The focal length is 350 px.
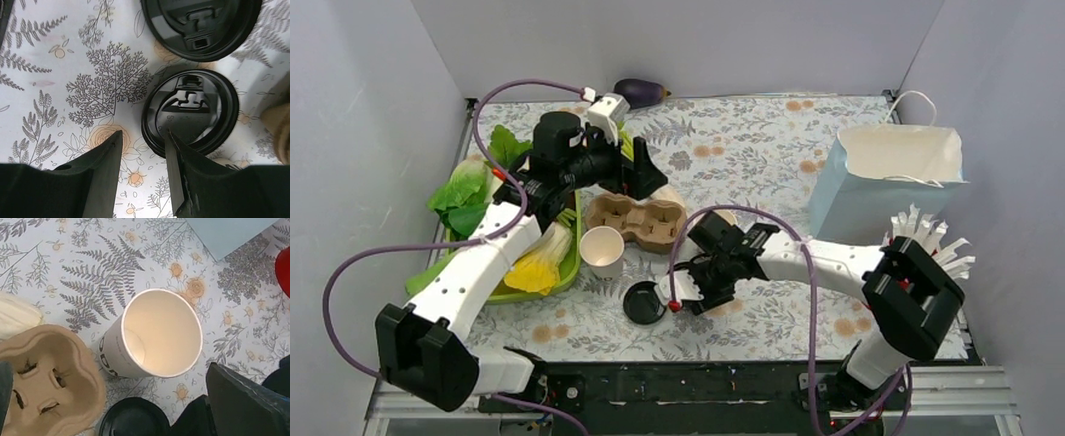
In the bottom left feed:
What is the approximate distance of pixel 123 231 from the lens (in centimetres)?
47.8

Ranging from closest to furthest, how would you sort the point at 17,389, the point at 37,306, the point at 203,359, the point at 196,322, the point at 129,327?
the point at 17,389, the point at 196,322, the point at 37,306, the point at 129,327, the point at 203,359

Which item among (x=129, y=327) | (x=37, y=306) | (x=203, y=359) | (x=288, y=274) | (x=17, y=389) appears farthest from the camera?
(x=288, y=274)

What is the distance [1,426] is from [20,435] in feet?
0.59

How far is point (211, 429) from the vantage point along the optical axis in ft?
1.04

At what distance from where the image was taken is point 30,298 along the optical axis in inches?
15.55

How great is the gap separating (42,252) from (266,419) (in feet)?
1.24

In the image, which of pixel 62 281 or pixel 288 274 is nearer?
pixel 62 281

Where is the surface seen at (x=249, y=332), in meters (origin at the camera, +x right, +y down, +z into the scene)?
(0.154, 0.009, 0.531)

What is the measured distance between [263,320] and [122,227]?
0.854ft

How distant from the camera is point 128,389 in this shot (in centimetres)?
42.0

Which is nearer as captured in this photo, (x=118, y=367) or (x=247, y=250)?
(x=118, y=367)

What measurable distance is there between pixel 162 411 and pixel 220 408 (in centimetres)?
29.0

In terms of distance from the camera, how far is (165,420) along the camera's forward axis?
414mm

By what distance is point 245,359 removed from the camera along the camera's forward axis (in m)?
0.52

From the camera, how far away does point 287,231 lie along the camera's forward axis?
633 mm

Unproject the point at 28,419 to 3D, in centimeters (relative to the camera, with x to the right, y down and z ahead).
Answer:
(-11.4, 9.1, 32.9)

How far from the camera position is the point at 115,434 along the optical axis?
0.39m

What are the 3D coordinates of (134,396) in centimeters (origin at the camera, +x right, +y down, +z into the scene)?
(-1.4, 8.5, 42.1)

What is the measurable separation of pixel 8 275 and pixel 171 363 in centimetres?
21.3

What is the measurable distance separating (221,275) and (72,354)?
0.30 metres

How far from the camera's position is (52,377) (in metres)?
0.35

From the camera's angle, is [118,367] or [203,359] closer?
[118,367]
